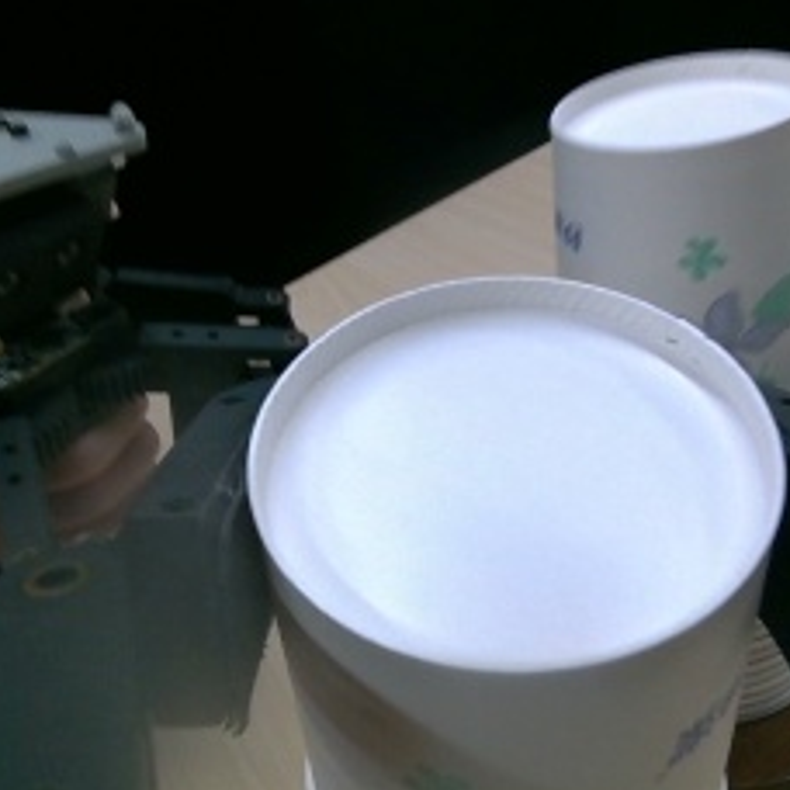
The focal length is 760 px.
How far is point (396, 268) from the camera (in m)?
0.523
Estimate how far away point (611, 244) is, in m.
0.149
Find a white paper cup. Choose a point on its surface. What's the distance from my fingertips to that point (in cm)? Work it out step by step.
Where the fingertips would meet: pixel (494, 427), depth ≈ 11.2 cm
White paper cup: pixel (514, 455), depth ≈ 8.1 cm
Forward = object depth − fingertip depth = 8.1 − 11.2 = -3.1 cm
Right of the fingertips ≈ 0.0 cm
Down from the fingertips ≈ 0.1 cm
Total distance = √(forward² + right² + down²) = √((-3.1)² + 0.0² + 0.1²) = 3.1 cm
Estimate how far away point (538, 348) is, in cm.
9.1
